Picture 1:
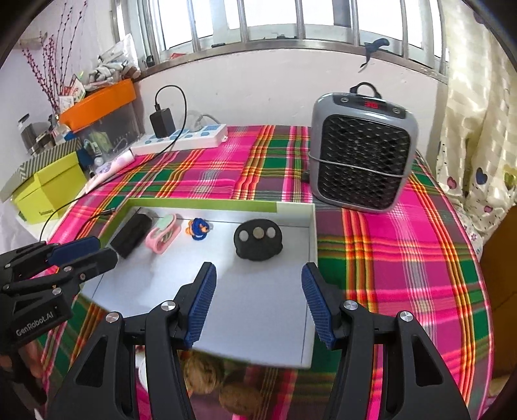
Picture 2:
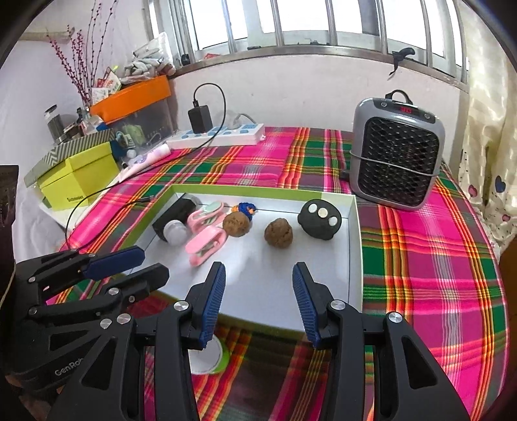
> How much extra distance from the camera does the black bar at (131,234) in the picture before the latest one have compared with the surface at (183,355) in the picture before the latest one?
Roughly 7.4 centimeters farther from the camera.
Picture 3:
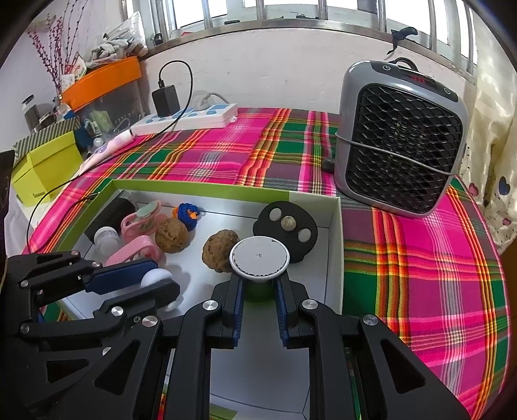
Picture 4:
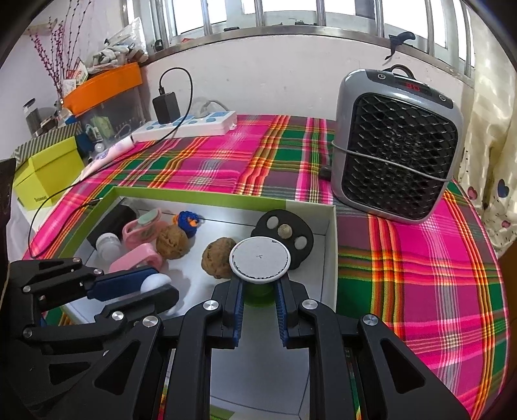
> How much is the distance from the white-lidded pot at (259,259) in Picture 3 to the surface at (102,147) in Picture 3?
Approximately 42.7 centimeters.
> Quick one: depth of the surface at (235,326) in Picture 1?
Maybe 14.7 centimeters.
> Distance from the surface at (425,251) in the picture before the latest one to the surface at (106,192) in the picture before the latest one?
33.3 centimeters
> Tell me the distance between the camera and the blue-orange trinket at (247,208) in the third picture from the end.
I'd say 22.8 centimeters.
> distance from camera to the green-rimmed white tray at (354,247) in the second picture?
The green-rimmed white tray at (354,247) in the second picture sits about 17.1 centimeters away.
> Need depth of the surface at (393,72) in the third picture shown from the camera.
8.7 centimeters from the camera.
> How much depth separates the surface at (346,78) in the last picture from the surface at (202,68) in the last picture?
Approximately 27.7 centimeters.
